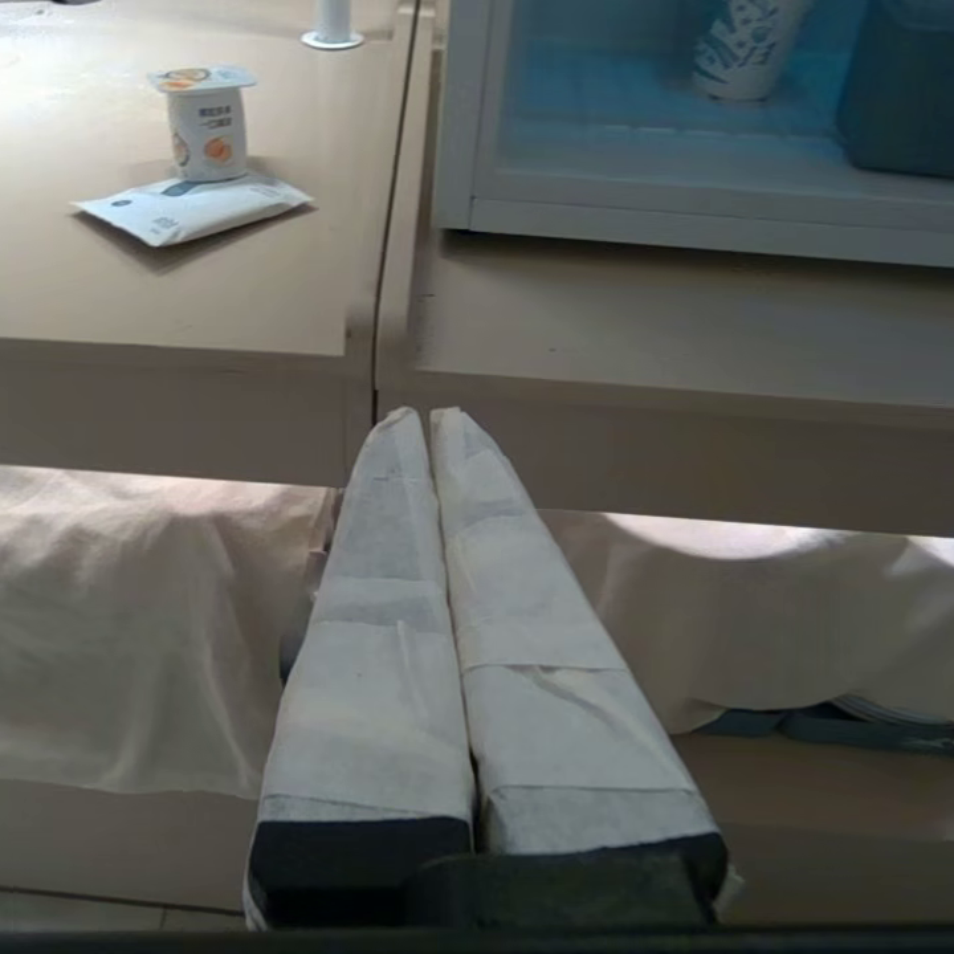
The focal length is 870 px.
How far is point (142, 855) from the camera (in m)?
0.94
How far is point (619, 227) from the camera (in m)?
0.49
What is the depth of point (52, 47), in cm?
77.3
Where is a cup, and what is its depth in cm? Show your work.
Location: (208, 123)
Opposite edges: (201, 68), (210, 180)
Apparent size = √((210 − 201)² + (180 − 68)²) = 112 px
Real size ≈ 6.7 cm
Depth = focal length × real size ÷ apparent size = 870 × 6.7 ÷ 112 = 52.0 cm
